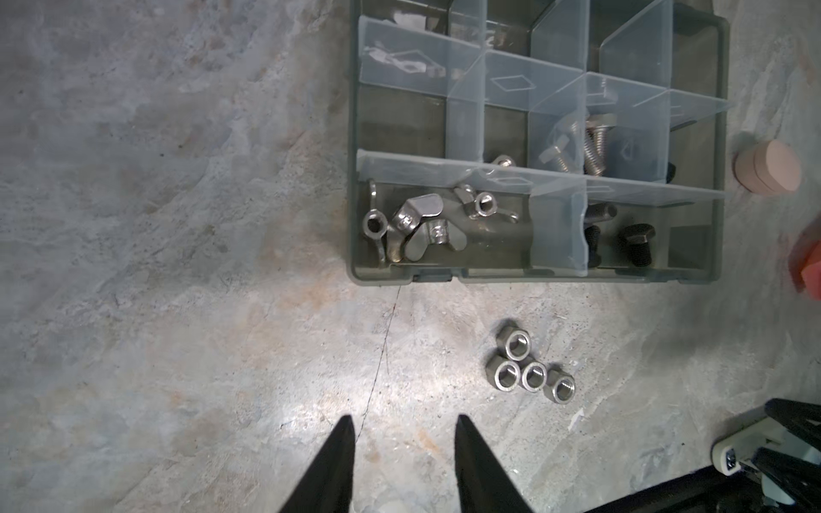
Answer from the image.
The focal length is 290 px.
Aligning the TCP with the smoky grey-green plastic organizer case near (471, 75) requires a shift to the right.
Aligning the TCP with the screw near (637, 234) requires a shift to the right.
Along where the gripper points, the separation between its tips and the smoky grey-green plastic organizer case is 15 cm.
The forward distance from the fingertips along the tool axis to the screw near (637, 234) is 17 cm.
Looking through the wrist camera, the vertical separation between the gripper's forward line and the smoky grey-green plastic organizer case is 10 cm up.
